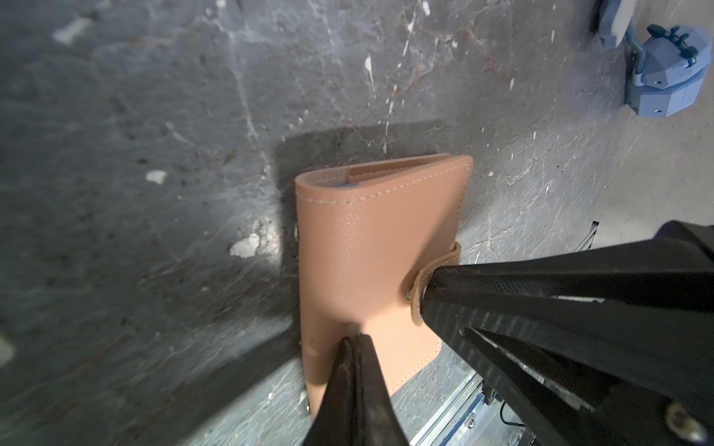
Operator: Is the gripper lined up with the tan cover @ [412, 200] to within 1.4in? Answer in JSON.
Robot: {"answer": false}
